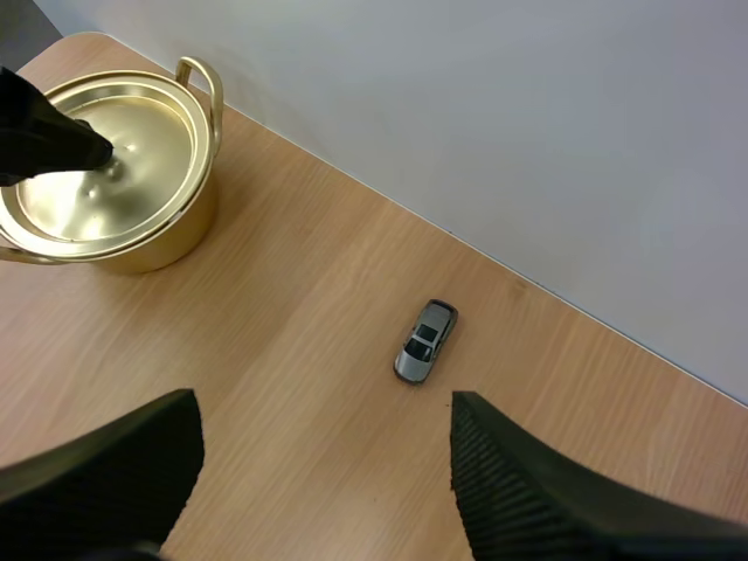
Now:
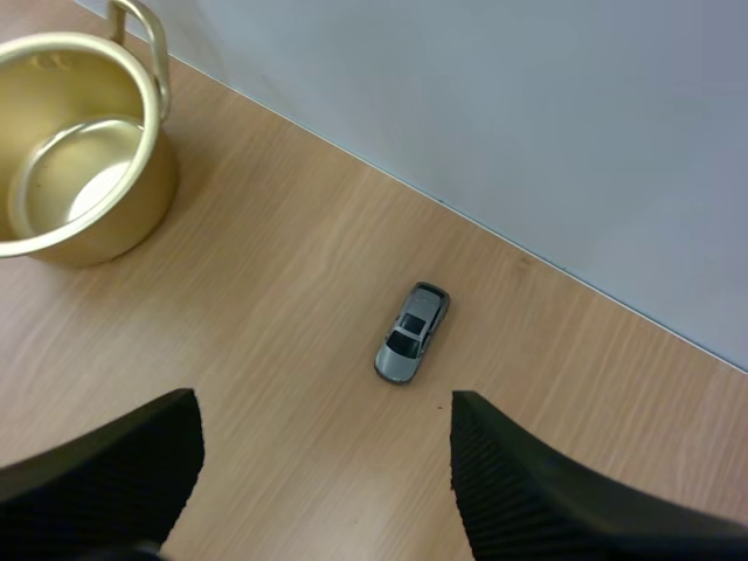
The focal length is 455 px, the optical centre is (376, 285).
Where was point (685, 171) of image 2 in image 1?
[642, 215]
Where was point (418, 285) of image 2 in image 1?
[432, 301]
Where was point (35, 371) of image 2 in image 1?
[97, 366]
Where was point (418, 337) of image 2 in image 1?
[432, 344]
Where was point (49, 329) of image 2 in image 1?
[110, 330]
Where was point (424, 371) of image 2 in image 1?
[435, 373]
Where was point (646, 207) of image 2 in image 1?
[616, 241]
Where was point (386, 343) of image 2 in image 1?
[404, 348]
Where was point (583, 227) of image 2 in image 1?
[568, 256]
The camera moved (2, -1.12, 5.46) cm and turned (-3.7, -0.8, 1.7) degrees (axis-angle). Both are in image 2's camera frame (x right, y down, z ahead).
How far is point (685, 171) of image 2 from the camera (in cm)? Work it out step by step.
Same point in image 1: (642, 215)
Lens distortion: small
Without the rotation = (642, 215) rotated by (3.7, 0.8, -1.7) degrees = (651, 176)
Parallax in x = 651 - 685 = -34 px
Pixels from centre = 651 - 376 = 275 px
Depth = (focal length × move right - pixels from centre × move ahead) / parallax = (455 × 2 - 275 × 5.46) / (-34) = (910 - 1501.5) / (-34) = -591.5 / (-34) = 17.4 cm
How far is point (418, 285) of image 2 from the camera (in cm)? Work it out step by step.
Same point in image 1: (432, 301)
Lens distortion: small
Without the rotation = (432, 301) rotated by (3.7, 0.8, -1.7) degrees = (438, 270)
Parallax in x = 438 - 418 = 20 px
Pixels from centre = 438 - 376 = 62 px
Depth = (focal length × move right - pixels from centre × move ahead) / parallax = (455 × 2 - 62 × 5.46) / 20 = (910 - 338.52) / 20 = 571.48 / 20 = 28.6 cm
